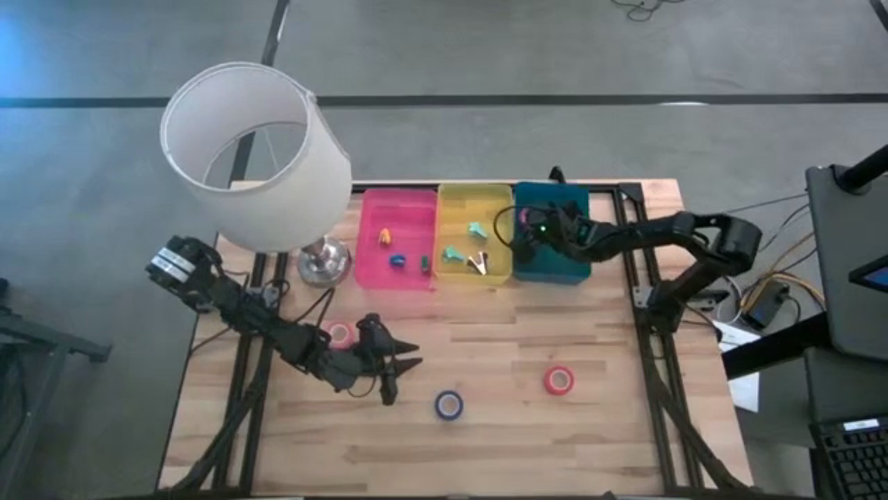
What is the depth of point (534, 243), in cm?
103.0
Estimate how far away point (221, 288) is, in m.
0.680
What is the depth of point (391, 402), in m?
0.825
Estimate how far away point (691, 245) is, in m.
0.709
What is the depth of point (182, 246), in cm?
67.7
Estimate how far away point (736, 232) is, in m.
0.686
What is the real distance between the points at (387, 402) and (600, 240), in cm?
50.3
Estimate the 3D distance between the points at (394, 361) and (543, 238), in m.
0.426
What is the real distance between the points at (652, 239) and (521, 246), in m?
0.314
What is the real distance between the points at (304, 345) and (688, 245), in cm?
67.9
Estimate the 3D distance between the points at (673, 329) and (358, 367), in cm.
65.3
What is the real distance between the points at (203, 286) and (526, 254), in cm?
66.4
